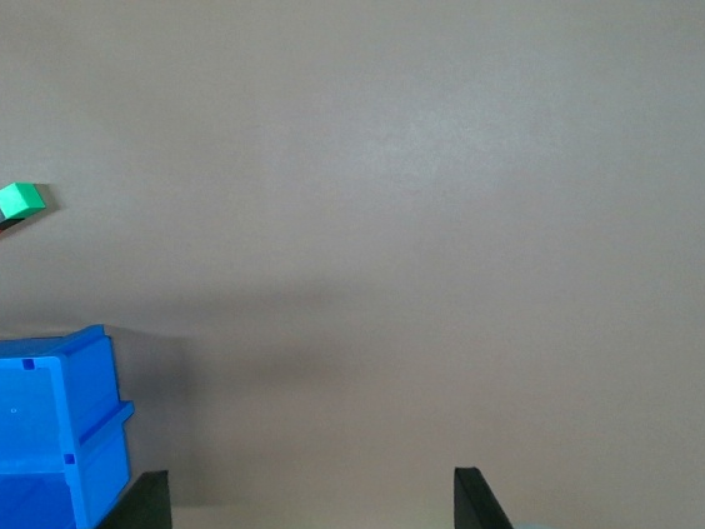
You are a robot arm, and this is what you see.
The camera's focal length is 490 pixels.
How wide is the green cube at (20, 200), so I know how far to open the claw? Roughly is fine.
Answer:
2 inches
